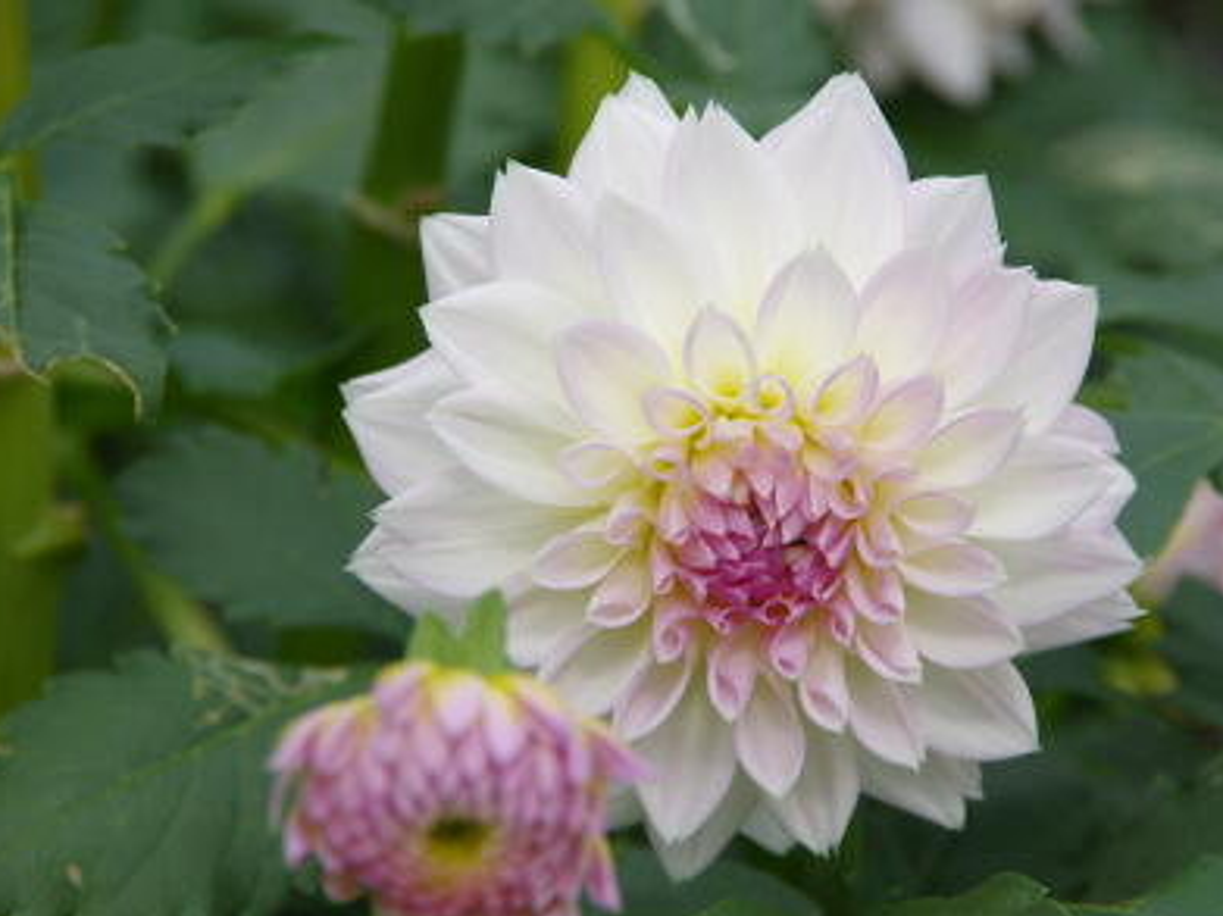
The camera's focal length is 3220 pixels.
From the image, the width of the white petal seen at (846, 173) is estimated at 0.7 in.
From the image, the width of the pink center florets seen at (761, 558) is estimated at 1.0 in.
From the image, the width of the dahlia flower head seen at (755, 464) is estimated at 4.4 in.
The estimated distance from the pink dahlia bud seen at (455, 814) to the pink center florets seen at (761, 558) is 3.0 in.
